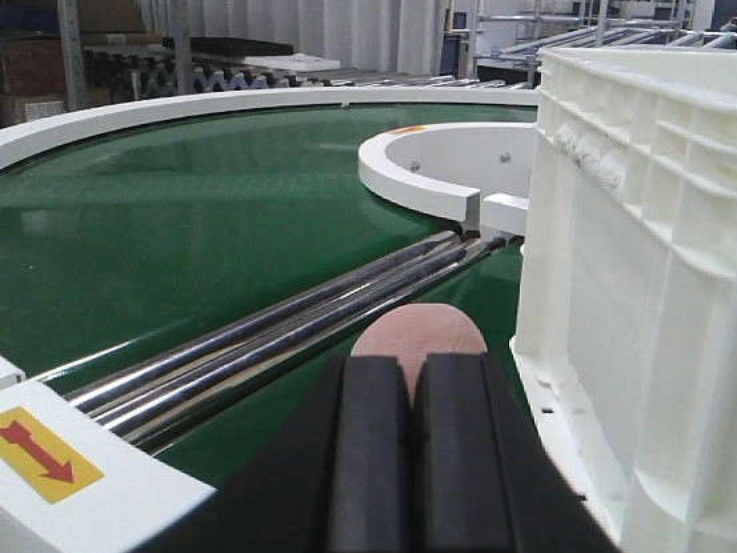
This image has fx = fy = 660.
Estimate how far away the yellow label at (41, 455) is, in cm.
32.4
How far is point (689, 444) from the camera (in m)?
0.242
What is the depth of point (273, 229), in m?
0.743
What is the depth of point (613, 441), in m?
0.346
